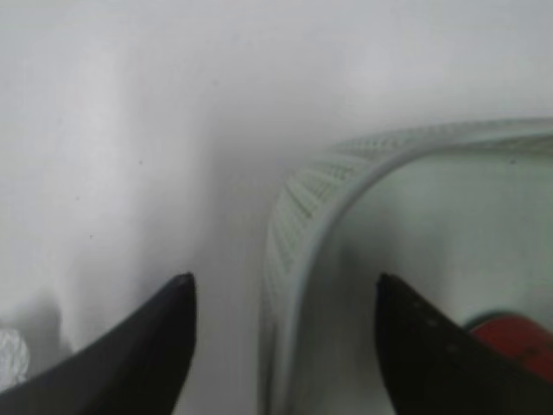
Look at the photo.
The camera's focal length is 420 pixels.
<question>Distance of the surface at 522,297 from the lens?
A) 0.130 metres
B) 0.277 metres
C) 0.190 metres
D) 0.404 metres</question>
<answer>C) 0.190 metres</answer>
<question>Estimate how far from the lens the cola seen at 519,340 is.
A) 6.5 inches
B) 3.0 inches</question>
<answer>A) 6.5 inches</answer>
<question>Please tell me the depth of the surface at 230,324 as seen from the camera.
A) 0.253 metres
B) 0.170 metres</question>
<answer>B) 0.170 metres</answer>
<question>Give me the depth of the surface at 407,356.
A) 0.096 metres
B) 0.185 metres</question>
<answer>A) 0.096 metres</answer>
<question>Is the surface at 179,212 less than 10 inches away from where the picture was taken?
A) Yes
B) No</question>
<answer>A) Yes</answer>
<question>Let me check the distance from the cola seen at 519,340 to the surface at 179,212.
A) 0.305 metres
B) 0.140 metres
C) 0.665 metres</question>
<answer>B) 0.140 metres</answer>
